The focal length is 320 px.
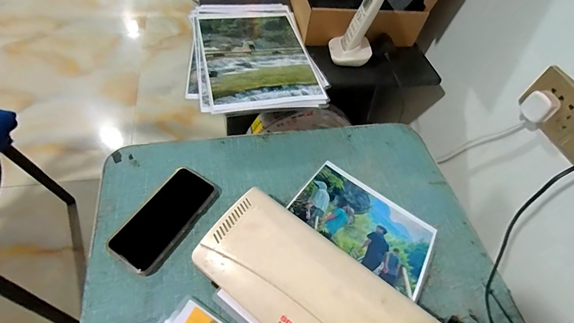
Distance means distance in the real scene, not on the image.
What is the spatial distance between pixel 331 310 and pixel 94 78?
4.534ft

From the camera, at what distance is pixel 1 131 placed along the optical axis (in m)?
0.512

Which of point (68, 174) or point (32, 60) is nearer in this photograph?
point (68, 174)

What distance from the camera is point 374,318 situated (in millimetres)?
385

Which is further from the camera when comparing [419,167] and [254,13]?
[254,13]

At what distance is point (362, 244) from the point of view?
477 mm

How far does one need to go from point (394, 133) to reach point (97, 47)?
54.50 inches

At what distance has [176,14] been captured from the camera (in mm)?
1622

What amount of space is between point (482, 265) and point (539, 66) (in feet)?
1.126

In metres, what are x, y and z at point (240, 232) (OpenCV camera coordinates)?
(-0.062, 0.094, 0.424)

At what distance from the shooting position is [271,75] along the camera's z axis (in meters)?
0.605

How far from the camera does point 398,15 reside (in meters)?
0.671

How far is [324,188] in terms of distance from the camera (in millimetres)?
531

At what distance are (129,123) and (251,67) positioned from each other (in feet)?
2.370

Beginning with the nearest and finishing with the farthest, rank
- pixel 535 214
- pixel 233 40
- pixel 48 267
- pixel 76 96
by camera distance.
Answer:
pixel 535 214
pixel 233 40
pixel 48 267
pixel 76 96

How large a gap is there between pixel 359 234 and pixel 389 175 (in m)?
0.150

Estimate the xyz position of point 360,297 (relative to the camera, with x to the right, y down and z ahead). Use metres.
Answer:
(0.087, 0.163, 0.395)

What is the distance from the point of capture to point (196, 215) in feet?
1.577

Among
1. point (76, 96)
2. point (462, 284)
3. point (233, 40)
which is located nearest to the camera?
point (462, 284)

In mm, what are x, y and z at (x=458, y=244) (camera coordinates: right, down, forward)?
(272, 132, 530)

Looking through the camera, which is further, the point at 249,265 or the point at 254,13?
the point at 254,13

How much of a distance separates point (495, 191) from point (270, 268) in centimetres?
50.1

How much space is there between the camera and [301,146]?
58.5cm
